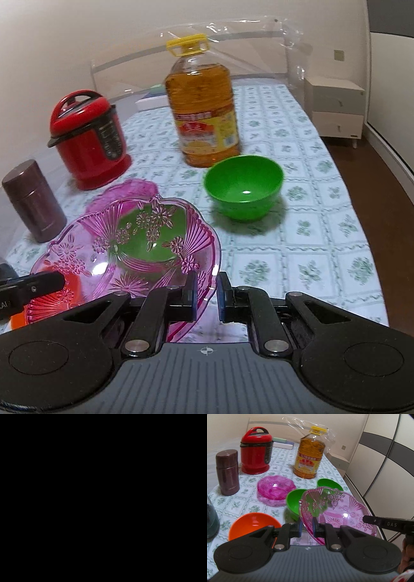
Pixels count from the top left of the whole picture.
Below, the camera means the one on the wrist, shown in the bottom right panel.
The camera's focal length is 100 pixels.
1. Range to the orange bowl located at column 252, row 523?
That's 24.1 centimetres.
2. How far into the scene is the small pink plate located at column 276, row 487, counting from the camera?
Roughly 46.7 centimetres from the viewpoint.
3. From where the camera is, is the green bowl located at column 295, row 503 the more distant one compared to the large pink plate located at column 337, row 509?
Yes
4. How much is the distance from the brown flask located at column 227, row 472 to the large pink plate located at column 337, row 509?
I get 42.8 centimetres.
